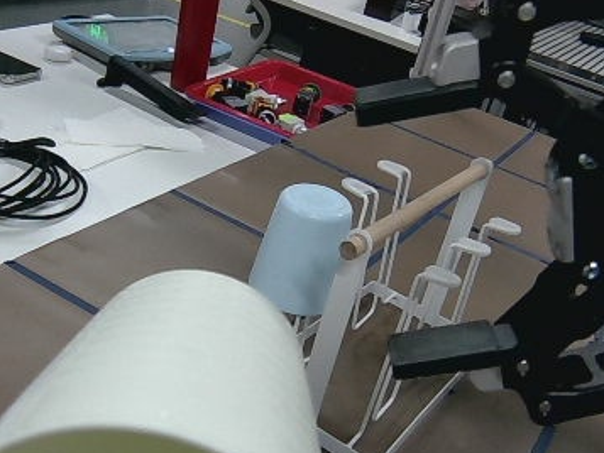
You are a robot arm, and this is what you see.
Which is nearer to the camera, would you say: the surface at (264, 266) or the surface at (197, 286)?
surface at (197, 286)
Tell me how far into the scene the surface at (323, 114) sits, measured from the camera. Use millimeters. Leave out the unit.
1372
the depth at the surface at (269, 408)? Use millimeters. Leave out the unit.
151
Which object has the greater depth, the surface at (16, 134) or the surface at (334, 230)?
surface at (16, 134)
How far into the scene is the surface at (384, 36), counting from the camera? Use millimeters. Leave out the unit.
2019
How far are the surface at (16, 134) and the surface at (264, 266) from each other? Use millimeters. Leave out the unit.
646
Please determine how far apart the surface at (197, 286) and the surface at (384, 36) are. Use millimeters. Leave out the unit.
1902
